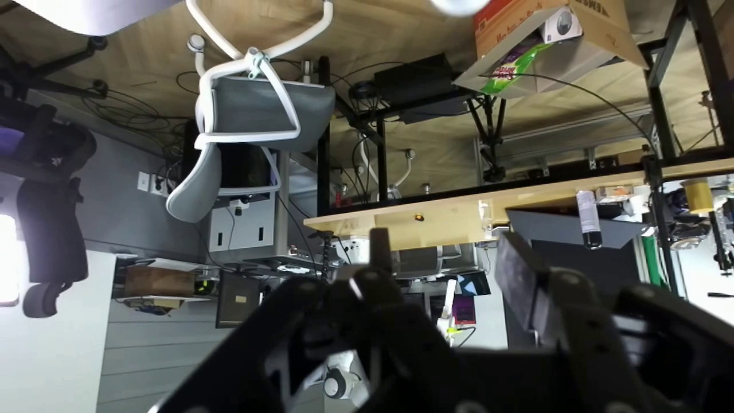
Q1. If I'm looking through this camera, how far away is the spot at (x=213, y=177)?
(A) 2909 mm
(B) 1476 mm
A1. (B) 1476 mm

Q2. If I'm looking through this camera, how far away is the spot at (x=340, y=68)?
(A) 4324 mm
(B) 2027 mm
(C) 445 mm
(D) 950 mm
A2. (B) 2027 mm

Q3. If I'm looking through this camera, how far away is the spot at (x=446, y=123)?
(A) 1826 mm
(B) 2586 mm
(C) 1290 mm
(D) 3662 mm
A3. (B) 2586 mm

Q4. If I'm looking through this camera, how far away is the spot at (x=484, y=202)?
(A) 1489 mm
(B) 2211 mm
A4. (A) 1489 mm

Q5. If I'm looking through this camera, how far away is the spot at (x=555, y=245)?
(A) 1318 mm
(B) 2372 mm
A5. (B) 2372 mm

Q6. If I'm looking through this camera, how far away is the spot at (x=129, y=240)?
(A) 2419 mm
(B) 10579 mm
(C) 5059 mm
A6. (A) 2419 mm

